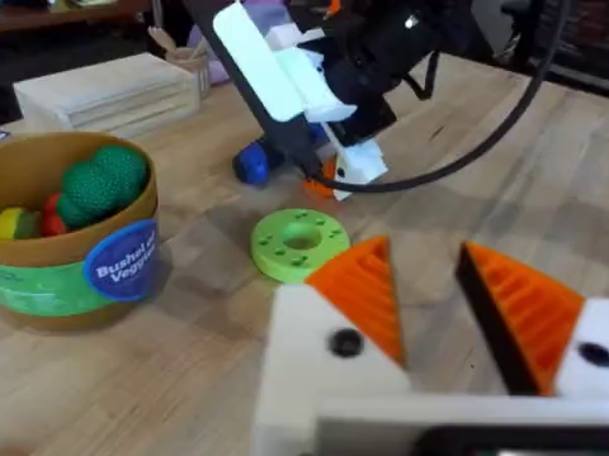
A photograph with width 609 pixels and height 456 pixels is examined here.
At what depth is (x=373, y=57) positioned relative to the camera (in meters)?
0.361

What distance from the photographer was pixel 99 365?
0.331 metres

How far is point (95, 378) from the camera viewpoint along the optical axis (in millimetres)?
323

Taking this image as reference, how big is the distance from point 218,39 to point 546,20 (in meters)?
1.700

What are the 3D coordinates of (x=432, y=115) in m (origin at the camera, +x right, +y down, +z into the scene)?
(0.192, -0.168, 0.693)

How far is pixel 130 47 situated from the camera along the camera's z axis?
118.38 inches

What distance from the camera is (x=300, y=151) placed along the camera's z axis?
14.34 inches

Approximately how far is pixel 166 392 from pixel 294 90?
239mm

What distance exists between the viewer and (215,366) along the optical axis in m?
0.334

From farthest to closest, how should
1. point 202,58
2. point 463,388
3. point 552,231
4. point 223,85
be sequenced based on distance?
point 223,85
point 202,58
point 552,231
point 463,388

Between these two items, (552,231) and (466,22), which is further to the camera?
(552,231)

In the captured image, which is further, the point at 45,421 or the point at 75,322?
the point at 75,322

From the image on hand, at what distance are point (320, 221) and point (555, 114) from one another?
50.3 cm

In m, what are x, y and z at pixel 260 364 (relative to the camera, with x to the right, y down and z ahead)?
(-0.032, 0.100, 0.337)

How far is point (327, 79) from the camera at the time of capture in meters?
0.378

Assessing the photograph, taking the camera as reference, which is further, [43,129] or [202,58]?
[202,58]

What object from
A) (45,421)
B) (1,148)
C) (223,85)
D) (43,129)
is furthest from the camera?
(223,85)

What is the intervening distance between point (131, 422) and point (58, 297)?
98 mm

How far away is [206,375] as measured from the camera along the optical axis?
328 mm

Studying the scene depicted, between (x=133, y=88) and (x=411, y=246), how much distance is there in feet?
1.312

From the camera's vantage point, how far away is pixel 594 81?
156.9cm

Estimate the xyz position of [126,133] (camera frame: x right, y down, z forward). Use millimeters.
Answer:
(-226, -120, 590)

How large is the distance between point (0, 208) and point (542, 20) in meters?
1.826
